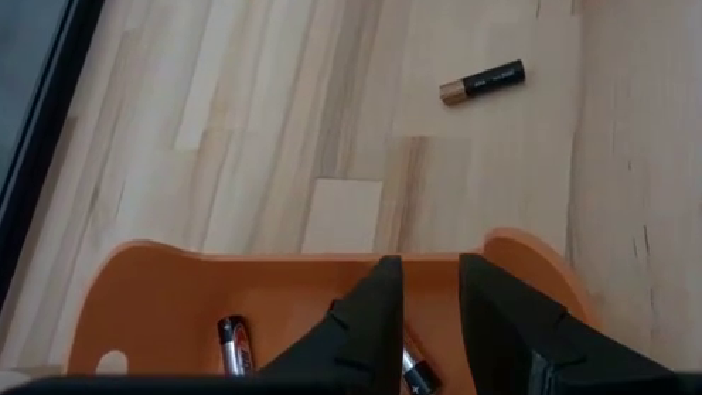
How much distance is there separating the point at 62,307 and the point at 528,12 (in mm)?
353

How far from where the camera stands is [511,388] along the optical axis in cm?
7.1

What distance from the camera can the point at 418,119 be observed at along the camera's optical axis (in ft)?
0.803

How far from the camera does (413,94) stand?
0.250m

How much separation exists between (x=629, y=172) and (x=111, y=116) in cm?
35.5

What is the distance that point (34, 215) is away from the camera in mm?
373

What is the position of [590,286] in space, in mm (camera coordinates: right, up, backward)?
(102, -38, -187)

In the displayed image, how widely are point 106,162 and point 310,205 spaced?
18.5cm

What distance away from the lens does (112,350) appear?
0.694ft

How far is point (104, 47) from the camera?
0.394m

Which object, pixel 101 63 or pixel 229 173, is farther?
pixel 101 63

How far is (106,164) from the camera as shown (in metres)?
0.350

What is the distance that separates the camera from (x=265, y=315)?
250 mm

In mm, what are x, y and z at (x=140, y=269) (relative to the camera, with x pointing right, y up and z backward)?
(-93, -32, -210)

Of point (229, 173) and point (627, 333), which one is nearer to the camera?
point (627, 333)

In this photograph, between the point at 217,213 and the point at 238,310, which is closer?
the point at 238,310

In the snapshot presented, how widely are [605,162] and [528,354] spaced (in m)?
0.165

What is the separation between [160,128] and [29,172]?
0.412 ft

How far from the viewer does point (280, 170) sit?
277 mm

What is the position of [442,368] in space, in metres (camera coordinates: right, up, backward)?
(0.041, -0.076, -0.202)

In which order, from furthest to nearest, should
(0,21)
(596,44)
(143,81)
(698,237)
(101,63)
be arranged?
(0,21) → (101,63) → (143,81) → (596,44) → (698,237)

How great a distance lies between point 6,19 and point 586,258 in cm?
295.8

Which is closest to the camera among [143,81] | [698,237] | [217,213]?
[698,237]
